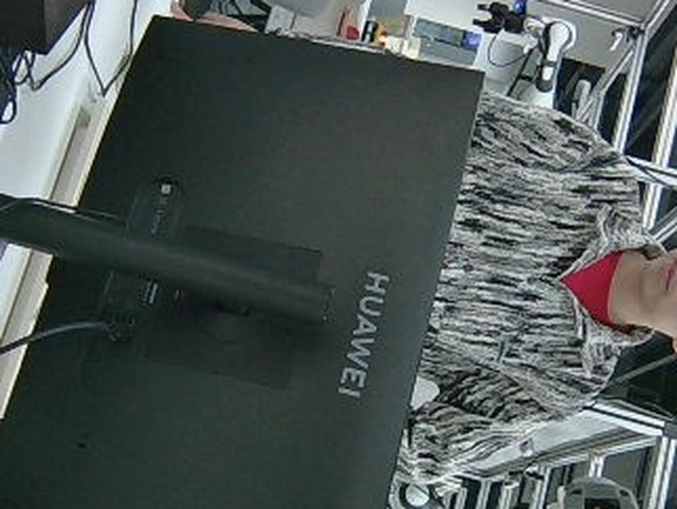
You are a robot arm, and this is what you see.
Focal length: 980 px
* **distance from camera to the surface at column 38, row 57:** 954 mm
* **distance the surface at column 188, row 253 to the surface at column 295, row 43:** 261 mm
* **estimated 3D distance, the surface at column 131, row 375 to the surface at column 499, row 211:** 830 mm
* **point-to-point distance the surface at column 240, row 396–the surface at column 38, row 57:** 410 mm
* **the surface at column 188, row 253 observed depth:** 719 mm
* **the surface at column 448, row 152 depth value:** 831 mm
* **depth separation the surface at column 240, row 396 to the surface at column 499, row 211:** 717 mm
